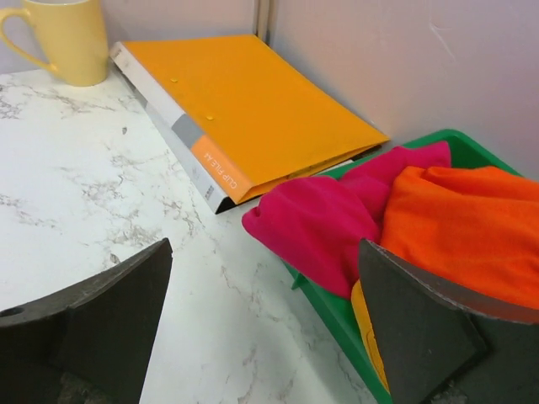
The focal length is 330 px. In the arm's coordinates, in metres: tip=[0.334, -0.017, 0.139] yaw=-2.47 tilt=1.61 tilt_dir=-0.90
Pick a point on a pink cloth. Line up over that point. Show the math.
Pink cloth: pixel (312, 220)
Spot straight below the gripper: (249, 346)
Offset right in the image ≈ 0.033 m
Offset up in the image ≈ 0.045 m
Image right, in the arm's axes = (cos(yaw), sin(yaw)) = (cos(-2.47), sin(-2.47)) = (-0.783, -0.622)
Image up, in the arm's axes = (-sin(yaw), cos(yaw)) = (0.622, -0.783)
Move = offset right × image right + offset up × image up = 0.033 × (-0.783, -0.622) + 0.045 × (0.622, -0.783) = (0.002, -0.056) m
Goal = tip + move = (0.334, -0.017) + (0.002, -0.056) = (0.336, -0.073) m
Length of the move = √(0.002² + (-0.056)²) = 0.056 m
Lined up already (within 0.02 m)? 0.056 ≥ 0.02, so no
